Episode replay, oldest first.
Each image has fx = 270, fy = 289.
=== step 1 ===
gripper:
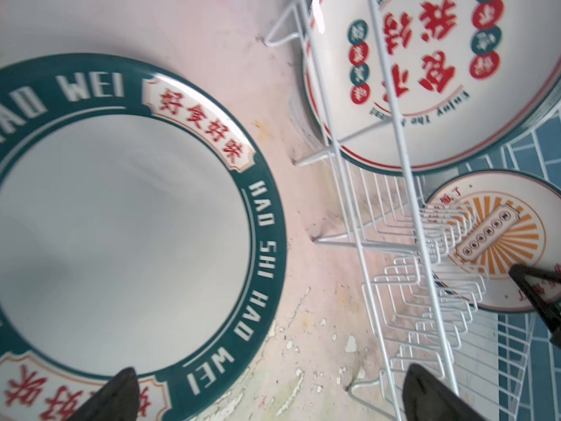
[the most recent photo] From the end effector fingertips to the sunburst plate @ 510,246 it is 39 cm.
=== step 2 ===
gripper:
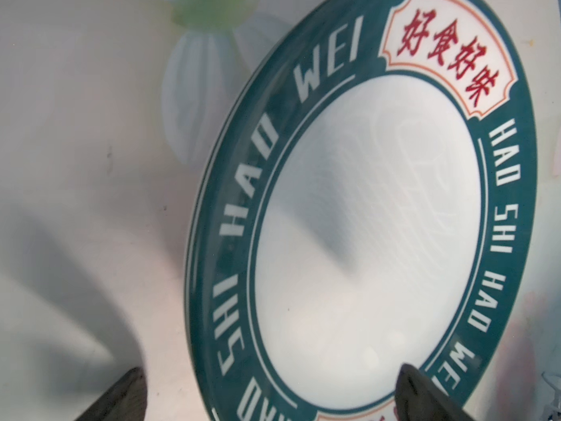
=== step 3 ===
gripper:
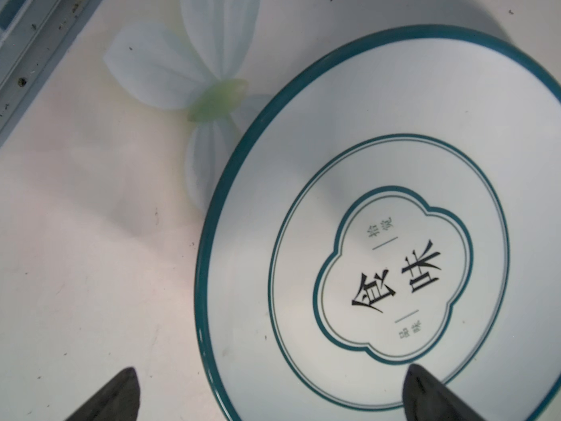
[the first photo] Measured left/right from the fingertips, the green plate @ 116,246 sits 9 cm to the left.
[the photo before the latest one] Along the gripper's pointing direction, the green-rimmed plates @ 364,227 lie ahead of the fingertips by 5 cm.
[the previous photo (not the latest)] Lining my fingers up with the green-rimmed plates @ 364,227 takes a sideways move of 5 cm to the right.
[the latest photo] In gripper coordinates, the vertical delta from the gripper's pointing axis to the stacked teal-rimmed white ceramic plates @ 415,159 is 6 cm up.
